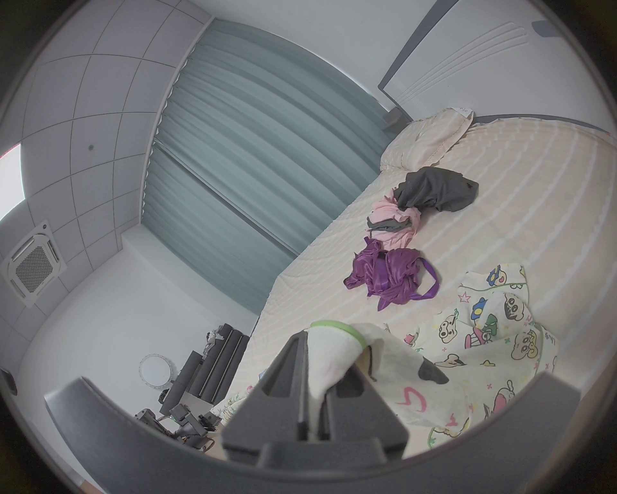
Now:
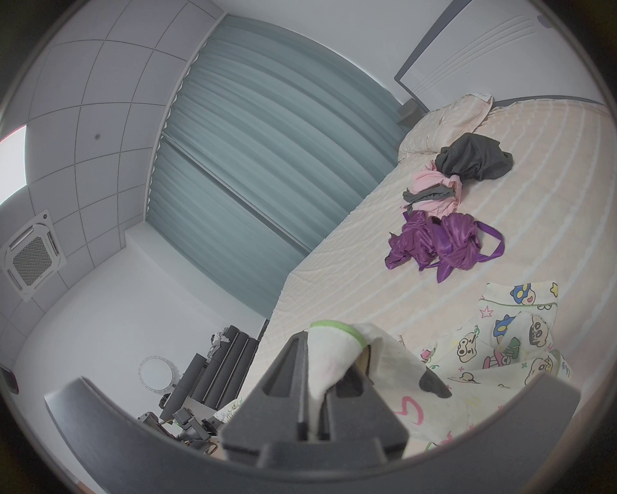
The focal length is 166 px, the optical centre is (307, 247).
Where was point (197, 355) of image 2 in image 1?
[193, 352]
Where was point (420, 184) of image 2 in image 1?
[377, 216]
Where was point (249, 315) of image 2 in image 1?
[243, 314]
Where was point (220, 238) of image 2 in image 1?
[213, 241]
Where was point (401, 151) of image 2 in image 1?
[382, 162]
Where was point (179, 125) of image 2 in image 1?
[171, 132]
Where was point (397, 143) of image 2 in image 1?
[381, 151]
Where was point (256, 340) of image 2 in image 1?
[249, 337]
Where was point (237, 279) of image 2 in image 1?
[230, 280]
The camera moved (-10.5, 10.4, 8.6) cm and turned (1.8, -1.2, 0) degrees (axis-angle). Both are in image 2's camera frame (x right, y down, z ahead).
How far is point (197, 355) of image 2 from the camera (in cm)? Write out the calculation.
In image 1: (193, 352)
Lens distortion: too large to triangulate
Estimated depth: about 166.2 cm
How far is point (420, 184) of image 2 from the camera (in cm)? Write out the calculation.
In image 1: (377, 216)
Lens distortion: too large to triangulate
Estimated depth: about 42.3 cm
